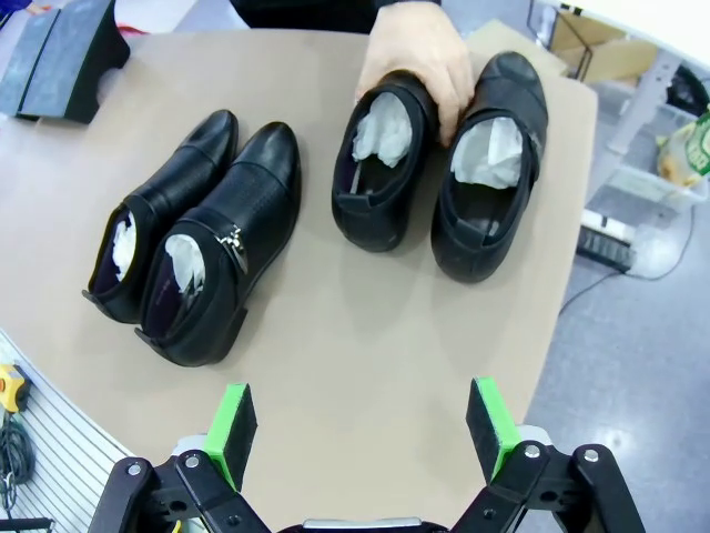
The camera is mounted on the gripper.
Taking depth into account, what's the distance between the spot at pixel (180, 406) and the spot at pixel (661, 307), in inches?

about 55.4 in

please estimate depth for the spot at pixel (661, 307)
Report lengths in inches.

about 42.6 in

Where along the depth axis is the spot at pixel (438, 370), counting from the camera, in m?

about 0.355 m

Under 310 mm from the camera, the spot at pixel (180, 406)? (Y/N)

N

